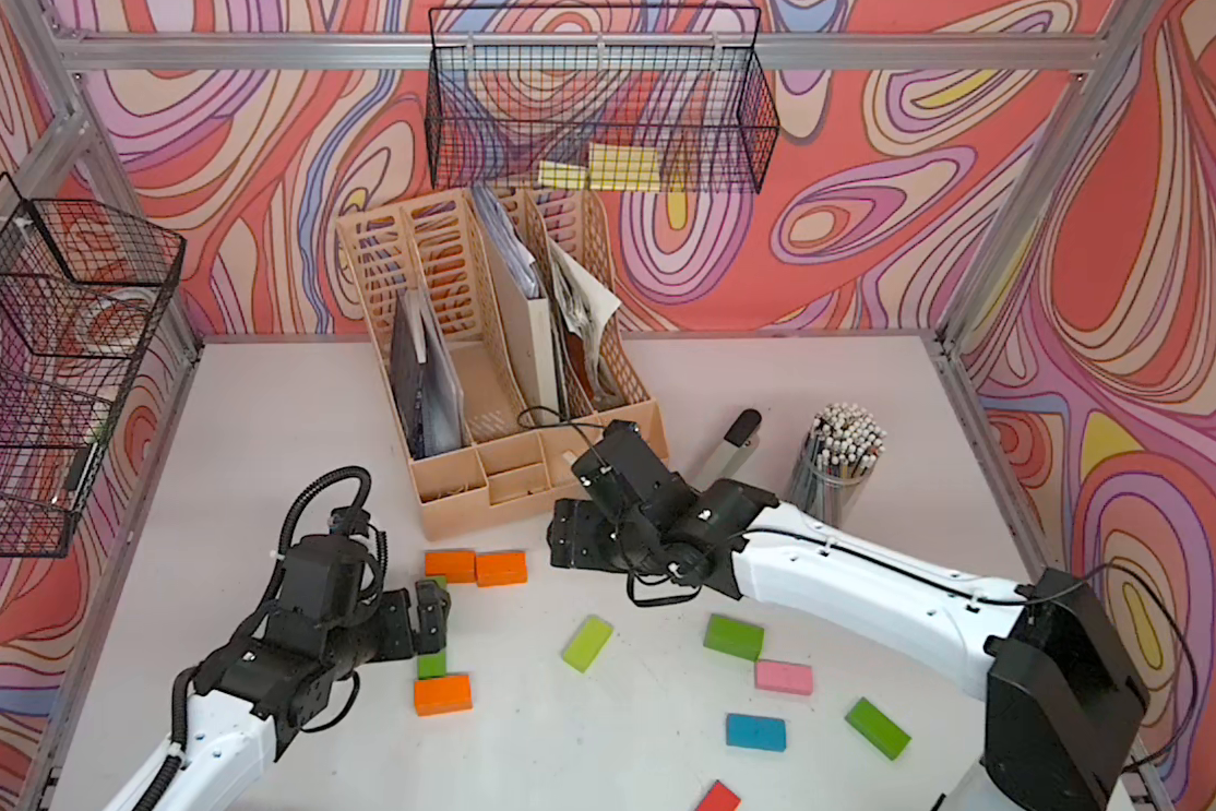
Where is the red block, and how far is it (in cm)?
(715, 808), 80.3 cm
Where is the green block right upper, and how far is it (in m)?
(726, 633), 0.905 m
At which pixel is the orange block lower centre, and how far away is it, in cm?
(446, 695), 89.0 cm
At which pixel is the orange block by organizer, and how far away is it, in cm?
(457, 565), 96.3 cm
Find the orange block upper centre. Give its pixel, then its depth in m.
(501, 569), 0.968 m
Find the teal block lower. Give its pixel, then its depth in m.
(766, 735), 0.851 m
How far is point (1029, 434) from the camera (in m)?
1.094
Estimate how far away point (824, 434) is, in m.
0.876
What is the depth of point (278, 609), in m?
0.635
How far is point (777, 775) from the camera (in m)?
0.834
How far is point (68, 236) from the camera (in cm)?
96.3
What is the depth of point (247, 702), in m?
0.559
